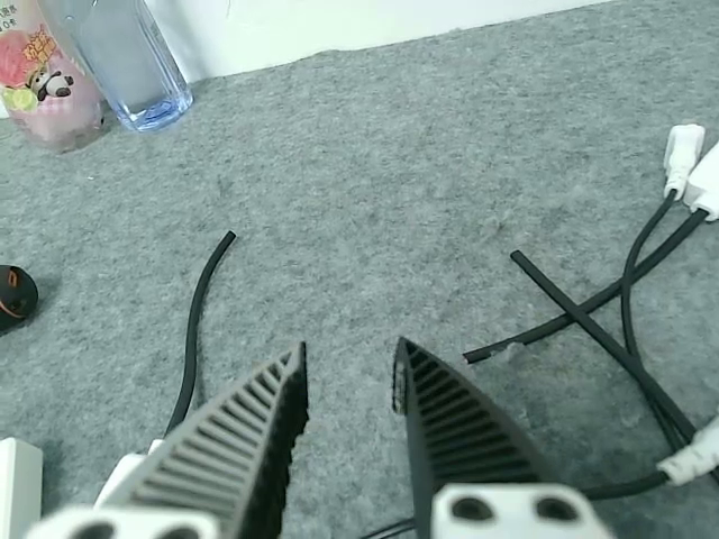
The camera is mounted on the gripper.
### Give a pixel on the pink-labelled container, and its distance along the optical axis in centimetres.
(45, 80), 37.1 centimetres

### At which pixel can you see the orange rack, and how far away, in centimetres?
I don't see any orange rack in this image.

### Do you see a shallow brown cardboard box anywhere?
no

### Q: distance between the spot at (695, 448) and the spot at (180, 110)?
That's roughly 39.8 centimetres.

